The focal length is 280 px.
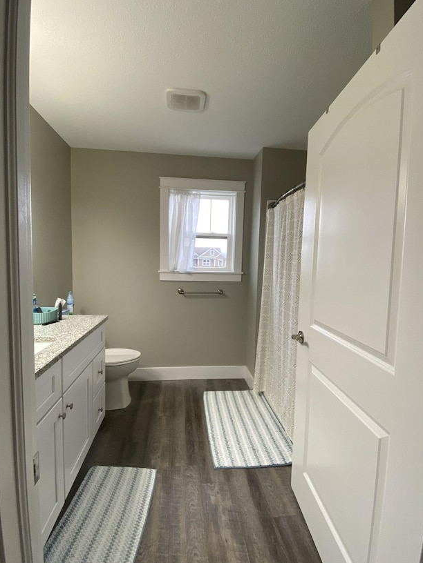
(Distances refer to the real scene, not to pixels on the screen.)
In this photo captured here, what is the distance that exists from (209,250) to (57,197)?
153 cm

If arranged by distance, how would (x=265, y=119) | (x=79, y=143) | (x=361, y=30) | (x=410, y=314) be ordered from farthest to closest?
(x=79, y=143) > (x=265, y=119) > (x=361, y=30) > (x=410, y=314)

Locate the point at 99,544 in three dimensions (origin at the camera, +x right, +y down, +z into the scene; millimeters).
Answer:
(-510, 1200, 1267)

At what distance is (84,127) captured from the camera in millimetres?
2286

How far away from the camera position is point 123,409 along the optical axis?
2.43 meters

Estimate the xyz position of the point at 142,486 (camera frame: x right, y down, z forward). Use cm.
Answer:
(-40, 119, 161)

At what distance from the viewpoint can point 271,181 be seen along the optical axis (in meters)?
2.68

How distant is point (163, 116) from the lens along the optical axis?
208 centimetres

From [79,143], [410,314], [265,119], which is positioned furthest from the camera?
[79,143]

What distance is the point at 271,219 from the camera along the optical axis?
252cm

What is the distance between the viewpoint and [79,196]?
9.10ft

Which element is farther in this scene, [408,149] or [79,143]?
[79,143]

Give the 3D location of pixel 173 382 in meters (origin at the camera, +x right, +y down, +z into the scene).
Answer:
(-0.41, 1.09, 2.99)

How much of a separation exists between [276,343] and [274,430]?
659 mm

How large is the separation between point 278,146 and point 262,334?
5.82 feet

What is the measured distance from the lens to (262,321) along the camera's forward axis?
2.62 metres

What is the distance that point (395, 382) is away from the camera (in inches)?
31.7

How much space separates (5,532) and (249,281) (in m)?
2.75

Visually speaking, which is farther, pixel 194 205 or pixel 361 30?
pixel 194 205

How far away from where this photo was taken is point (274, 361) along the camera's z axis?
2423 millimetres

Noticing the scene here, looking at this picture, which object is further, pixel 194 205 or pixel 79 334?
pixel 194 205

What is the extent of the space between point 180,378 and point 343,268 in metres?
2.43

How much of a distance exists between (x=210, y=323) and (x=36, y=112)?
7.74 feet
